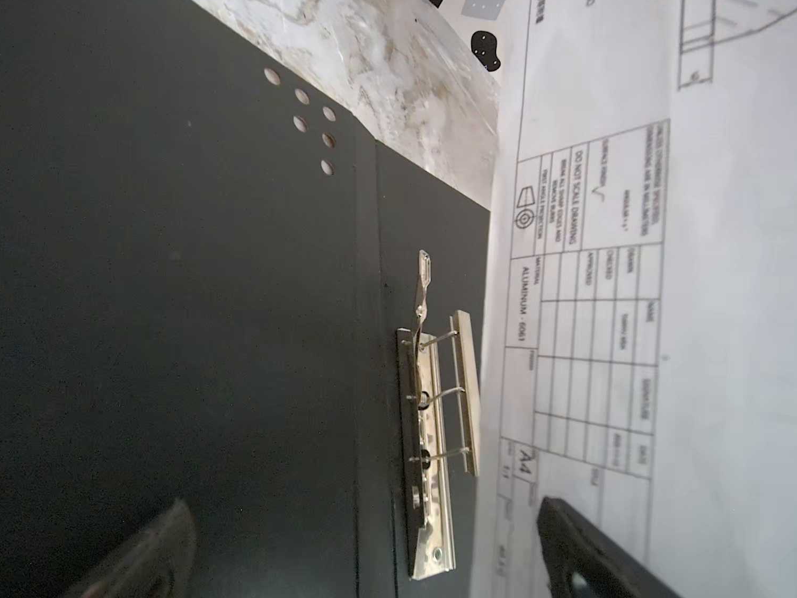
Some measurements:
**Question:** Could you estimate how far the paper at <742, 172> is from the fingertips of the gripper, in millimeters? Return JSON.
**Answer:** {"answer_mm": 118}

